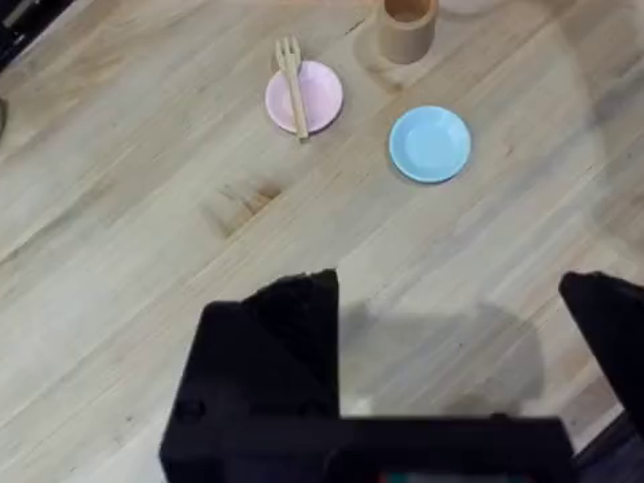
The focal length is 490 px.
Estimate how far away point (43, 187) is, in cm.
50.8
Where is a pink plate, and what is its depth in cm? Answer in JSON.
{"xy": [321, 99], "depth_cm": 49.9}
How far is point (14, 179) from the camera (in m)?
0.51
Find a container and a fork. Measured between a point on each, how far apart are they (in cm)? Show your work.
Container: pixel (407, 27), depth ≈ 45.2 cm
Fork: pixel (294, 87), depth ≈ 50.1 cm
Offset in the image plane ≈ 11.6 cm
Depth offset = 50.1 − 45.2 = 4.9 cm
Total distance = √(offset in the image plane² + depth offset²) = √(11.6² + 4.9²) = 12.6 cm
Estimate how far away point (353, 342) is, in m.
0.46
